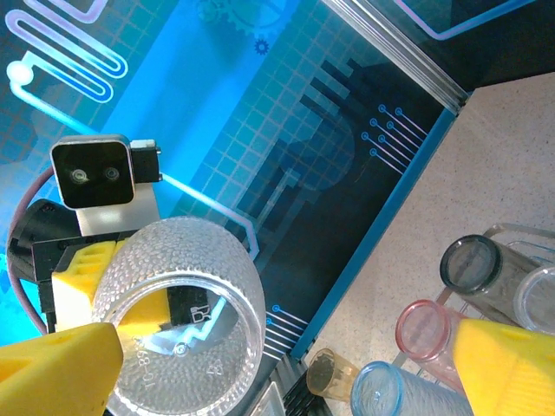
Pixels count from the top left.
Operator: farther from camera: point x=48, y=390 than point x=486, y=196?
Robot: No
Operator: What's the distance to point x=352, y=108 from the camera position?
Robot: 0.753 metres
Operator: Let me know whether point x=526, y=71 is farther from the camera than 0.4 metres.
Robot: Yes
Operator: How far into the scene is point x=250, y=273, counting from the camera?
Robot: 0.128 metres
Operator: distance from camera to point x=127, y=278?
Robot: 0.112 metres
Operator: Point x=355, y=160 — depth?
Robot: 0.778 metres
